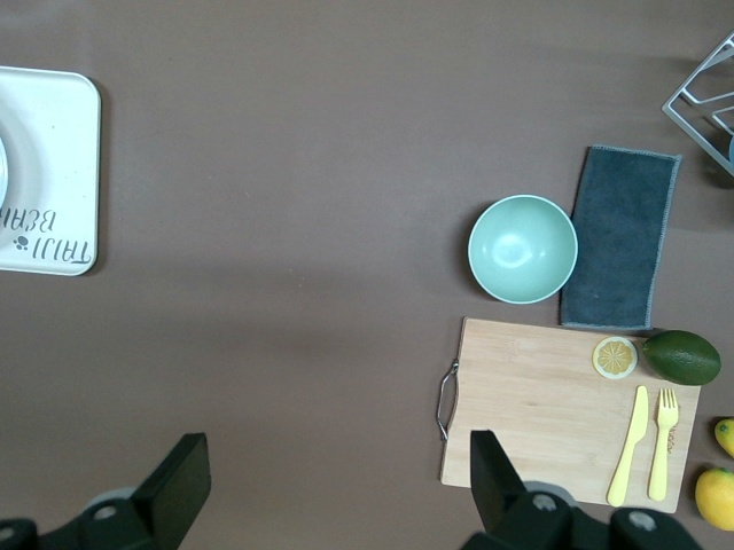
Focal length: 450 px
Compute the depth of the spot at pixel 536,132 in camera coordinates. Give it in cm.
57.6 cm.
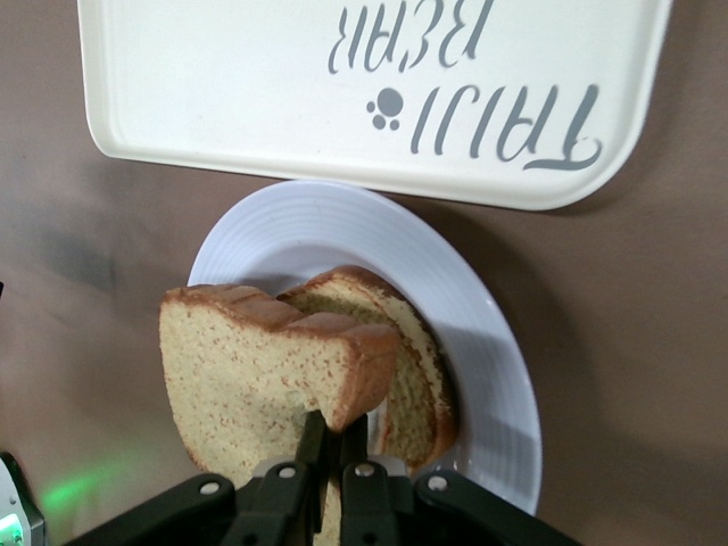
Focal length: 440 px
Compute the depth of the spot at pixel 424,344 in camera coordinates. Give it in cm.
18.8 cm.
